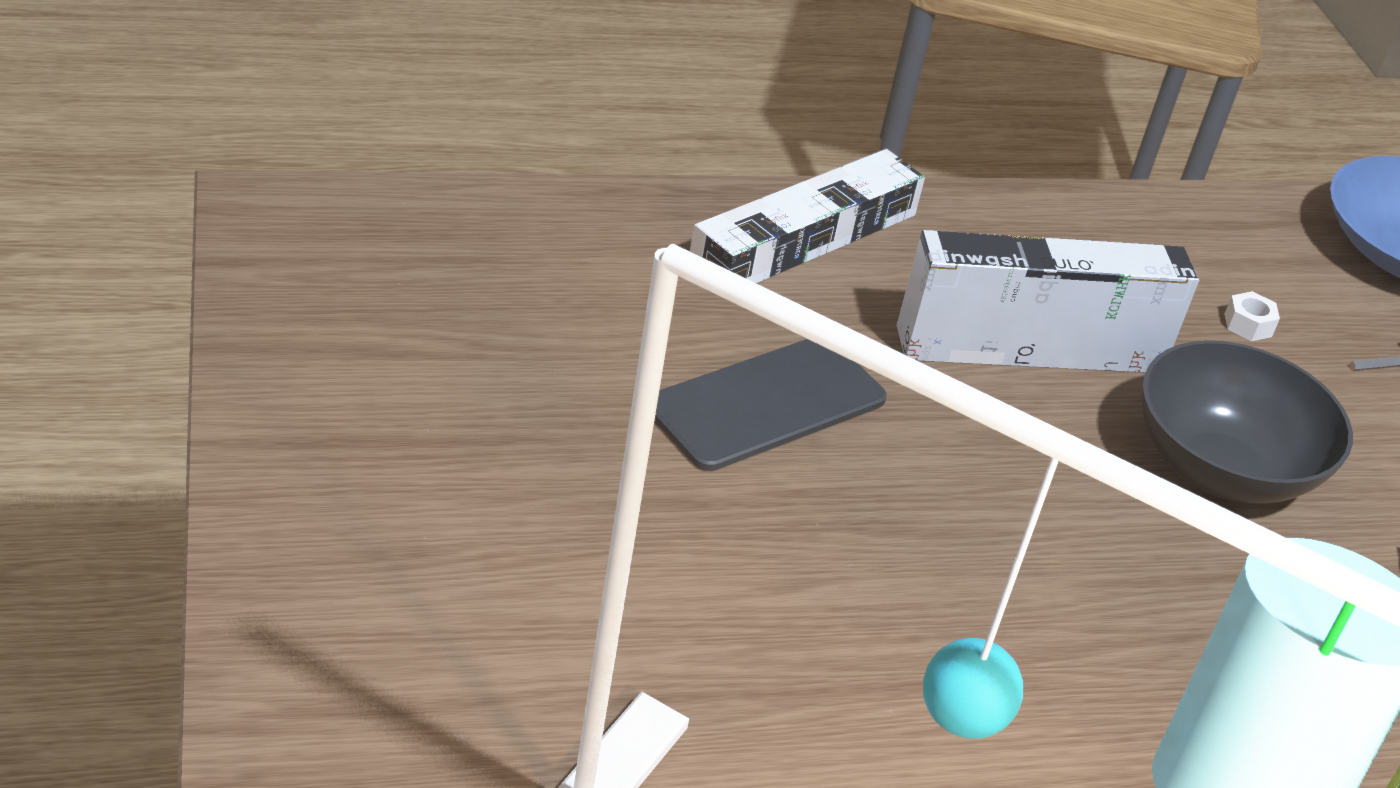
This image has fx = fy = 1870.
Operator: the ball at (972, 689) vs the nut at (1251, 316), which is further away
1. the nut 2. the ball
Robot: 1.
Operator: Relative to the camera, is the spot at (1030, 697) farther off than the spot at (246, 196)?
1. Yes 2. No
Robot: 2.
Operator: Going by depth from the camera, is the mug at (1286, 687) the nearer one relative to the phone at (764, 403)?
1. No 2. Yes
Robot: 2.
Operator: If I'm looking through this camera, how far away is the spot at (1267, 148)?
1. 1.87 m 2. 3.00 m
Robot: 2.
Operator: the spot at (1239, 128) or the spot at (451, 502) nearer to camera
1. the spot at (451, 502) 2. the spot at (1239, 128)
Robot: 1.
Operator: Is distance camera to the spot at (947, 269) smaller than 2 m?
1. No 2. Yes
Robot: 2.
